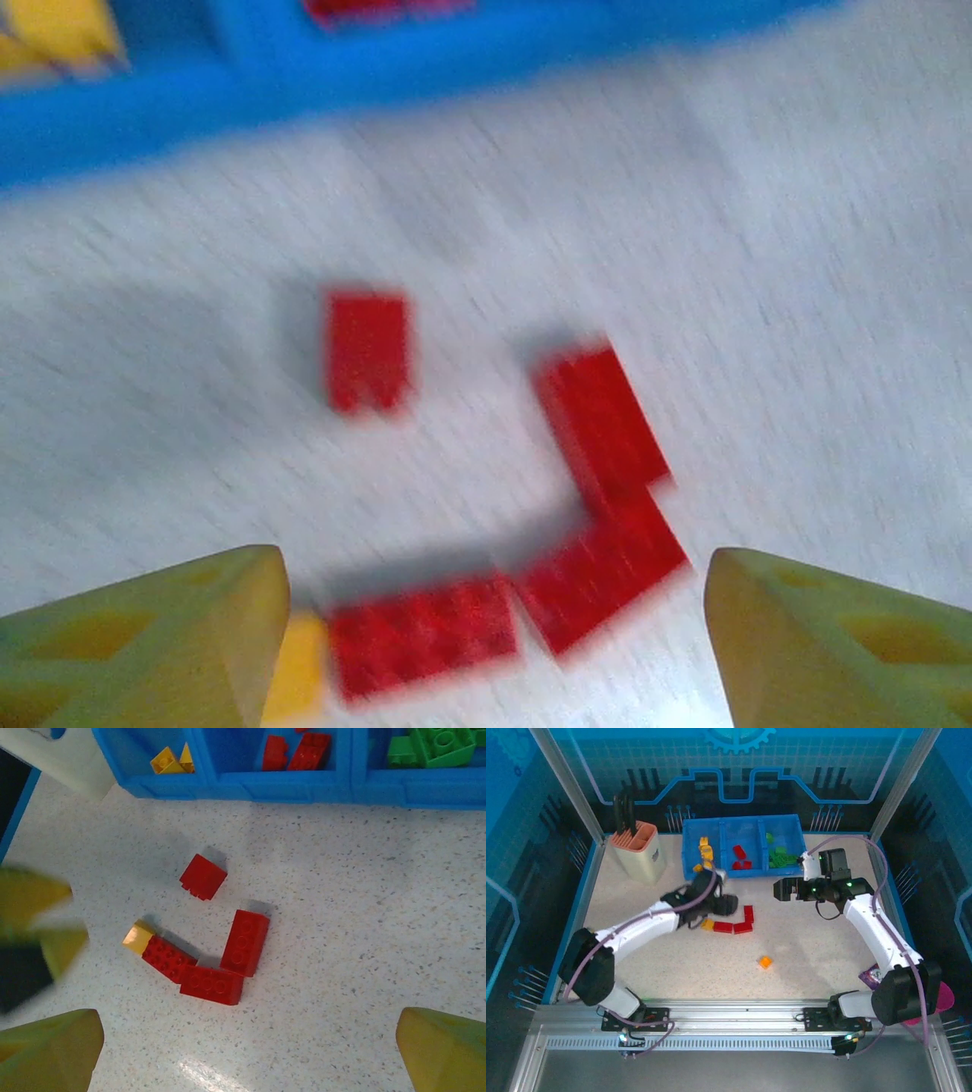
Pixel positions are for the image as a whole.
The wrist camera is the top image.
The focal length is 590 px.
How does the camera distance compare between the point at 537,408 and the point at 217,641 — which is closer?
the point at 217,641

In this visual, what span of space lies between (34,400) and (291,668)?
0.134m

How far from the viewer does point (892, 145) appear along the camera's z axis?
1.108ft

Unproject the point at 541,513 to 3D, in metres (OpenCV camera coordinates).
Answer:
(0.023, 0.061, 0.241)

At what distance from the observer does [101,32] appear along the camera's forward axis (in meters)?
0.218

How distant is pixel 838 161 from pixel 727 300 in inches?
4.74

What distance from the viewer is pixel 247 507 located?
0.219m

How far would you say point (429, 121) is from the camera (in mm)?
278

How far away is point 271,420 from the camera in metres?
0.228

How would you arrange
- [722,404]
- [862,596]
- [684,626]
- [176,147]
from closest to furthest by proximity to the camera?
[862,596] → [176,147] → [684,626] → [722,404]

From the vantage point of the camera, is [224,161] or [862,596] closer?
[862,596]

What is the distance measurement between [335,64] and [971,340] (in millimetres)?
343

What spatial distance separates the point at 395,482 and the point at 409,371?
0.049m

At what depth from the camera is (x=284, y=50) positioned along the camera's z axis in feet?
0.653

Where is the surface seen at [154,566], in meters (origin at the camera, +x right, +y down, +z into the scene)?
(-0.118, 0.072, 0.207)

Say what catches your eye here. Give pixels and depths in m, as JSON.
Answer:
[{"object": "red legos", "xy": [600, 560], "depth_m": 0.221}]

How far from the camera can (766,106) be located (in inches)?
12.78

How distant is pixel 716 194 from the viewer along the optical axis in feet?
0.990
